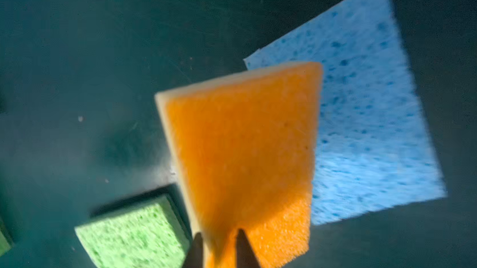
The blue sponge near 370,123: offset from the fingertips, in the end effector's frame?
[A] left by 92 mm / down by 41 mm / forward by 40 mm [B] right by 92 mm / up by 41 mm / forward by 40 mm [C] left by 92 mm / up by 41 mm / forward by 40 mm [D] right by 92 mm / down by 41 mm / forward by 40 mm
[B] right by 92 mm / up by 41 mm / forward by 40 mm
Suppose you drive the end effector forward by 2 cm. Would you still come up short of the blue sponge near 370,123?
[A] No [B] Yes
[B] Yes
